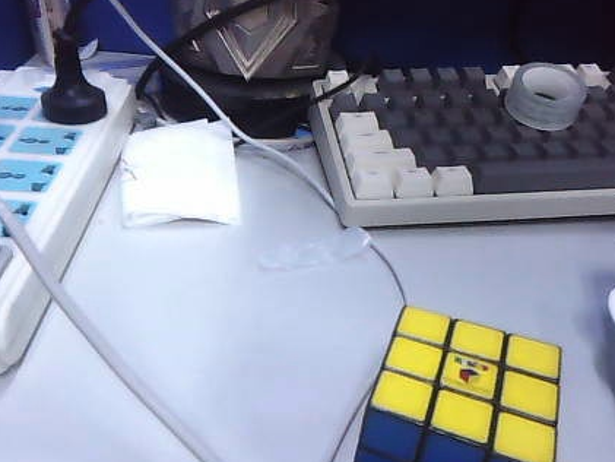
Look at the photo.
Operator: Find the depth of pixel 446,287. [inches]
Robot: 14.0 inches
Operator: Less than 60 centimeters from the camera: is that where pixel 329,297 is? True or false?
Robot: true
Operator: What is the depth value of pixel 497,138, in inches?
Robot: 16.5 inches
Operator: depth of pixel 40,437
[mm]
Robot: 258 millimeters
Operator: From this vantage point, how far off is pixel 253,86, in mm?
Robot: 474 millimeters
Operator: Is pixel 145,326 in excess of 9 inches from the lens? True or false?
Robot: true
